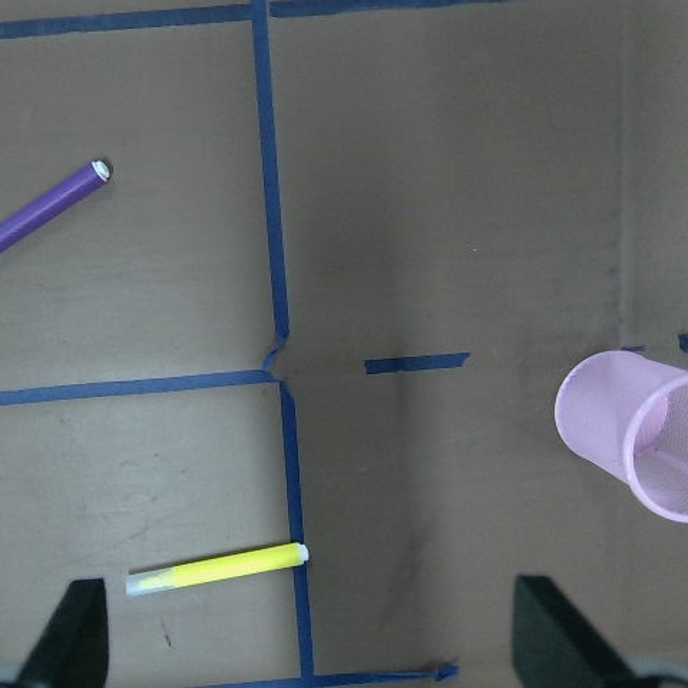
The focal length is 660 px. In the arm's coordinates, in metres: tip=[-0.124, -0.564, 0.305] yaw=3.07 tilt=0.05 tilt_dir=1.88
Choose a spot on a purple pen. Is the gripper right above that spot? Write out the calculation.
Purple pen: at (93, 175)
Spot straight below the gripper: (271, 363)
Error right in the image: about -0.115 m
Error up in the image: about 0.127 m
Image right, in the arm's axes = (cos(yaw), sin(yaw)) = (cos(3.07), sin(3.07)) = (-0.997, 0.072)
Image up, in the arm's axes = (-sin(yaw), cos(yaw)) = (-0.072, -0.997)
Move = error right * image right + error up * image up = -0.115 * (-0.997, 0.072) + 0.127 * (-0.072, -0.997) = (0.106, -0.135) m
New position = tip + move = (-0.124, -0.564) + (0.106, -0.135) = (-0.018, -0.699) m
Distance to move = sqrt(0.106^2 + (-0.135)^2) = 0.172 m
Lined up (within 0.02 m)? 0.172 >= 0.02, so no
